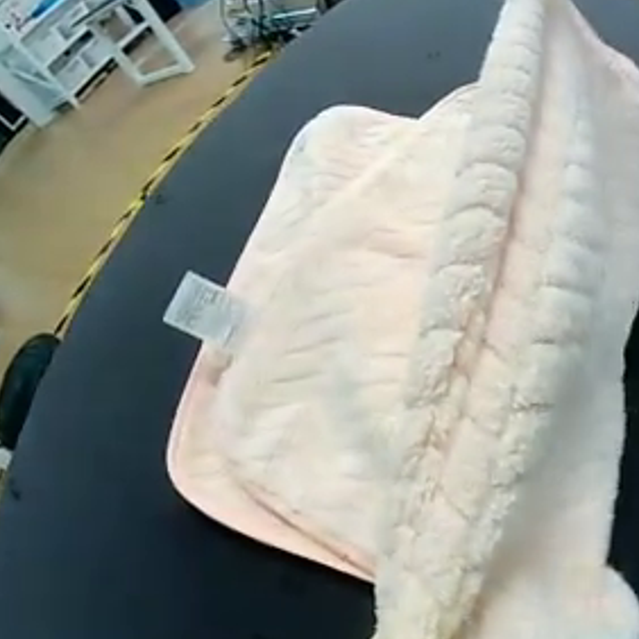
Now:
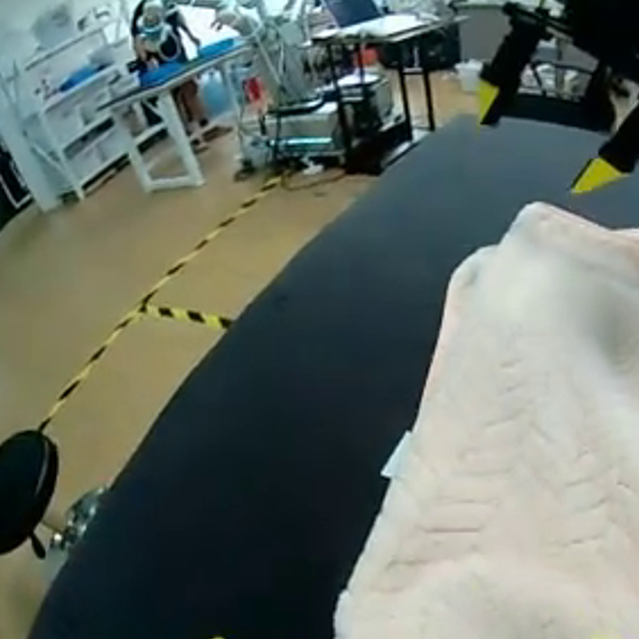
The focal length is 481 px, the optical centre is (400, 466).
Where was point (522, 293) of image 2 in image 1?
[315, 154]
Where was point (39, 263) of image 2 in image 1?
[43, 176]
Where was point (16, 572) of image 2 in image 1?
hidden
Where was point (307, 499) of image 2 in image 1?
[148, 363]
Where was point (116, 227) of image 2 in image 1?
[113, 126]
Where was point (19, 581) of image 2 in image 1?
hidden
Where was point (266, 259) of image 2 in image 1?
hidden
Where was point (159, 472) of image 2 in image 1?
[67, 359]
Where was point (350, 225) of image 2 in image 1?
[228, 114]
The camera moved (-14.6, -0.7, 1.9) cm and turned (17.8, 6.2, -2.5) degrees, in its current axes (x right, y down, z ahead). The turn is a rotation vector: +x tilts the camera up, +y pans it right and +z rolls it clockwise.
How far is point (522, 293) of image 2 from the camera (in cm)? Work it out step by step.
In image 1: (315, 154)
Lens distortion: too large to triangulate
Depth by eye ≈ 26.7 cm
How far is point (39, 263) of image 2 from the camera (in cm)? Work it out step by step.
In image 1: (43, 176)
Lens distortion: too large to triangulate
Depth by eye ≈ 219.1 cm
